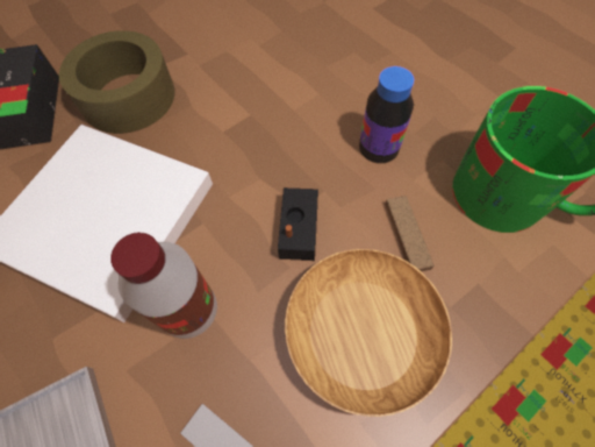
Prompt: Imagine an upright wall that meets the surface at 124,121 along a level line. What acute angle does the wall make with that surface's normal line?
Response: about 90°

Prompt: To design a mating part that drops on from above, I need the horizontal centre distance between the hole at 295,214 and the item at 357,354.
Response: about 11.9 cm

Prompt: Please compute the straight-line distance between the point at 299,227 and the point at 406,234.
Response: about 10.1 cm

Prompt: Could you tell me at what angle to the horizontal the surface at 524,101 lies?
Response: about 90°

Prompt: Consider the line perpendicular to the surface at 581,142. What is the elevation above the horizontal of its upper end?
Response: about 1°

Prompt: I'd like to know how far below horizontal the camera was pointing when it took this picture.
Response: about 63°

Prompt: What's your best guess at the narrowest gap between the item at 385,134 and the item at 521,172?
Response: about 6.0 cm

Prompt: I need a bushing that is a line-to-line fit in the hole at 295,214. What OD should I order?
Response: about 1.7 cm

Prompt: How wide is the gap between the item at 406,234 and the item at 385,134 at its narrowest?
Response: about 4.8 cm

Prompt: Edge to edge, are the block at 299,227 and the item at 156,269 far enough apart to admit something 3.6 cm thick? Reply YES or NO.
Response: YES

